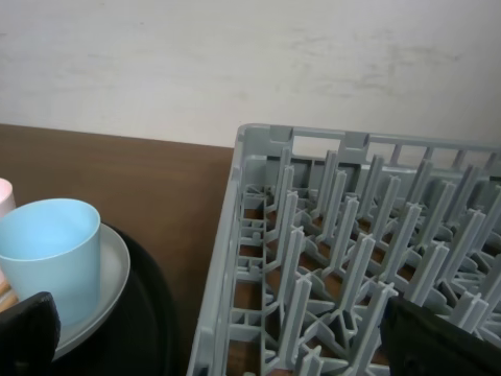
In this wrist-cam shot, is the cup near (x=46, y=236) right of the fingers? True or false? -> False.
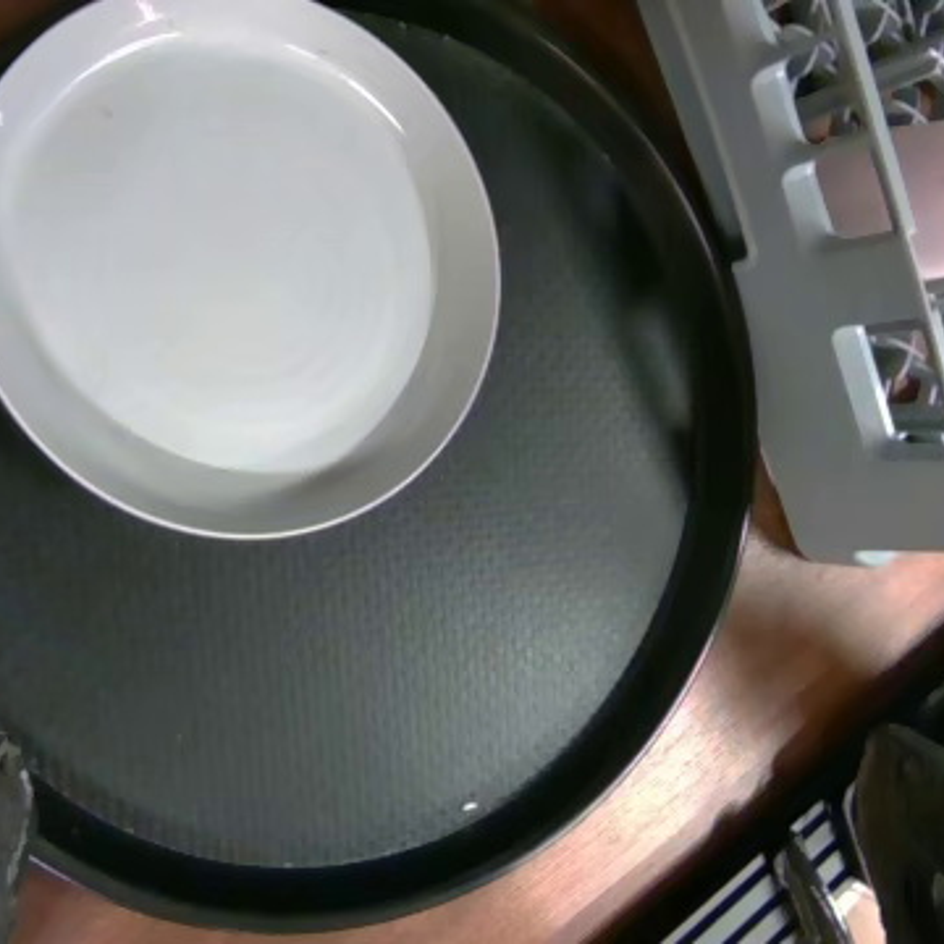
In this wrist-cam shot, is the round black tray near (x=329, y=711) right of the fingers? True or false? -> False.
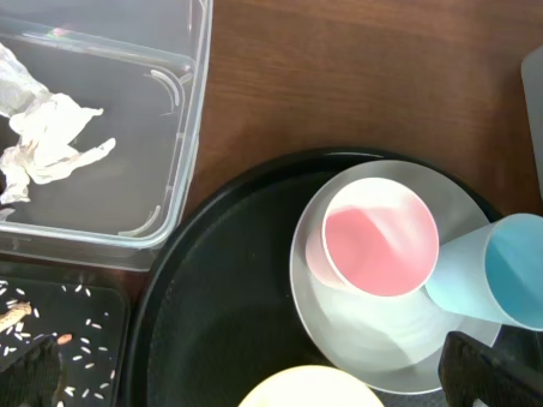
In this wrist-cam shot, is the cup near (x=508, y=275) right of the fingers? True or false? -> True.
